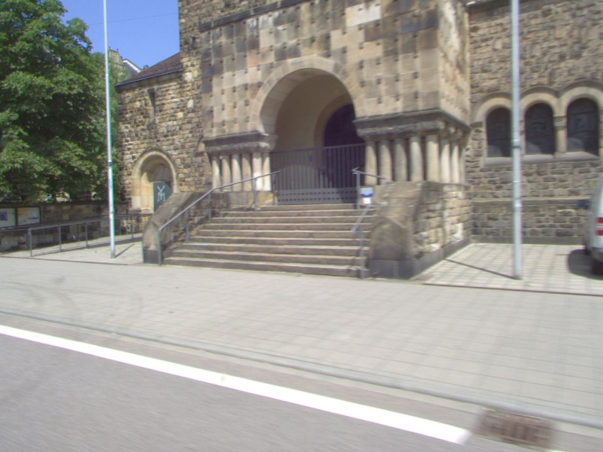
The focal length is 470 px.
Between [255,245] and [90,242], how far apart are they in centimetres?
936

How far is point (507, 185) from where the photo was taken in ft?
44.4

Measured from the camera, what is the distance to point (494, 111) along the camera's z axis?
14.0 m

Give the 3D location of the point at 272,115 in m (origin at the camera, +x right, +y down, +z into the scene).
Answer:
(-0.86, -3.21, 13.92)

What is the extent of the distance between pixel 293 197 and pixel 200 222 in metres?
2.87

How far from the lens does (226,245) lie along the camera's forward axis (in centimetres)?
1192

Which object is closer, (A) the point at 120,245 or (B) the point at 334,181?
(B) the point at 334,181

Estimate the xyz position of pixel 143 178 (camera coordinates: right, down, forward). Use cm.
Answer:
(-737, -214, 2154)

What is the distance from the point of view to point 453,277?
9.01 metres

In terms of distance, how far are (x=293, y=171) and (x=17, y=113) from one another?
33.3ft

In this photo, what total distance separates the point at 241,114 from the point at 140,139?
30.6 ft

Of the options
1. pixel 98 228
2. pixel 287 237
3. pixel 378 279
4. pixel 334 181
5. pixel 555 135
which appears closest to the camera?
pixel 378 279

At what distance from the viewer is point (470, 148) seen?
45.9 feet

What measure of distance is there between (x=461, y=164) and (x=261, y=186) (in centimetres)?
593

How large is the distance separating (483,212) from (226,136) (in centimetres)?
793

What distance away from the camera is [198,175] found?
1954 centimetres

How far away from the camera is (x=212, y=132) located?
1439 centimetres

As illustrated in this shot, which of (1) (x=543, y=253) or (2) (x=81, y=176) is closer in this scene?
(1) (x=543, y=253)

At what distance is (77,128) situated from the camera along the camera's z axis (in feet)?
61.7

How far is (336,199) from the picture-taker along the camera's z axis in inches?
526

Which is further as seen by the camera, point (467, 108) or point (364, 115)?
point (467, 108)

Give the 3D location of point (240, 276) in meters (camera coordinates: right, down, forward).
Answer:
(-1.30, 1.03, 9.89)

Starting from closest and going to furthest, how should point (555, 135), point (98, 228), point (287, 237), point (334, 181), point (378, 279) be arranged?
point (378, 279) → point (287, 237) → point (555, 135) → point (334, 181) → point (98, 228)
